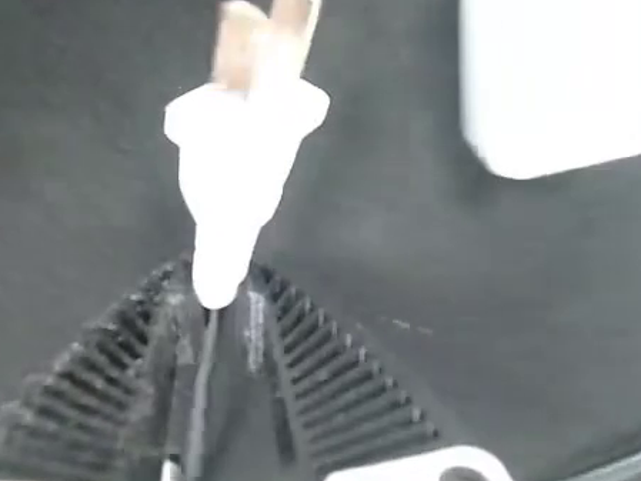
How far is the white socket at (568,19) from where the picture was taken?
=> 4.6 in
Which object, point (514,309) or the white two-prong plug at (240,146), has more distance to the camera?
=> point (514,309)
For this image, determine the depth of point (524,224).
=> 6.2 in
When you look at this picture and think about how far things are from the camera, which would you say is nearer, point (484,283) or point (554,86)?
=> point (554,86)
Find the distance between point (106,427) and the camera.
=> 3.4 in
